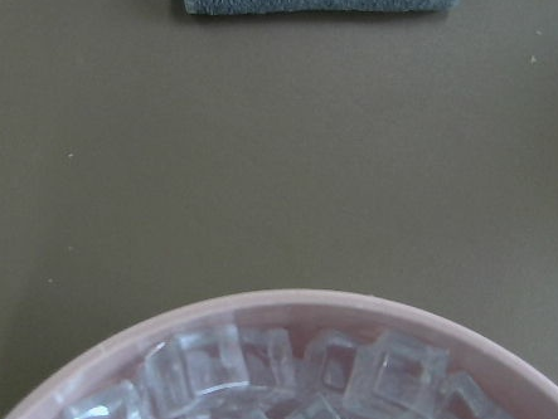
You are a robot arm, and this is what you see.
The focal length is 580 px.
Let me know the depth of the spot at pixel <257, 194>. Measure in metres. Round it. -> That's 0.25 m.
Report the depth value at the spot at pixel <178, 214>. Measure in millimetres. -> Around 248 mm.
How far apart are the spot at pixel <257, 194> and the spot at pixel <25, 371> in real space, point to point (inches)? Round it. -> Somewhere around 5 in.
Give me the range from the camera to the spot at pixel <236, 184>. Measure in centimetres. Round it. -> That's 25 cm.
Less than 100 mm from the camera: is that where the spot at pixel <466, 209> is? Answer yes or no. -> No.
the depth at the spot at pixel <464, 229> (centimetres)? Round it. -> Roughly 26 cm from the viewpoint.
